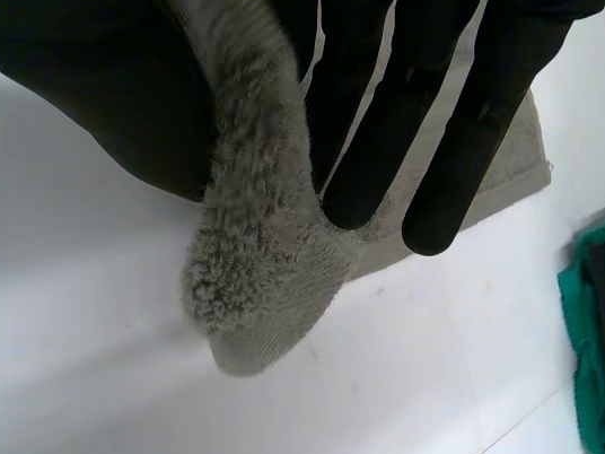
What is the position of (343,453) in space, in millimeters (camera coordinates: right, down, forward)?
(22, 123, 238)

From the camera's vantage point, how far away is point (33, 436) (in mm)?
166

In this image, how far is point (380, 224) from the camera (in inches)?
10.17

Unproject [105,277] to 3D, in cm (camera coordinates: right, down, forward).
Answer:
(-8.3, 2.1, 18.4)

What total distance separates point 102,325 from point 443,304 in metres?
0.201

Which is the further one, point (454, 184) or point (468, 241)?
point (468, 241)

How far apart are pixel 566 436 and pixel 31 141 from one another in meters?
0.407

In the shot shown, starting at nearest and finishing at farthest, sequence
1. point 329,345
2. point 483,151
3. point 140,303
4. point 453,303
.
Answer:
point 483,151 → point 140,303 → point 329,345 → point 453,303

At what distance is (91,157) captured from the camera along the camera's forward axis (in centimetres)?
18.6

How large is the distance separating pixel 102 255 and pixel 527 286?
0.954ft

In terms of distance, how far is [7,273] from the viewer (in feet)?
0.546

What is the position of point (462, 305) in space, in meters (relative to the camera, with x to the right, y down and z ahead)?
(0.105, 0.052, 0.292)

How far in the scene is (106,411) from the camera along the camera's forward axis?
0.180m

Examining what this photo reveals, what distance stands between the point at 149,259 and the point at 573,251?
1.095 ft

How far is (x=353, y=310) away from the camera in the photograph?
0.248 m

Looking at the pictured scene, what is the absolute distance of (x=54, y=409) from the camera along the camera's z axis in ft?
0.558

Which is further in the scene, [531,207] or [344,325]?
[531,207]

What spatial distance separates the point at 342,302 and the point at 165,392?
102 millimetres

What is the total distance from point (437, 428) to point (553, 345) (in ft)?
0.433

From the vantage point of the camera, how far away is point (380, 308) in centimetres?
25.7

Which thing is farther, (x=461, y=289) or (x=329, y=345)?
(x=461, y=289)

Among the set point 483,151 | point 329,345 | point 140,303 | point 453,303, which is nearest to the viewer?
point 483,151

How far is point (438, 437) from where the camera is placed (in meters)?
0.275
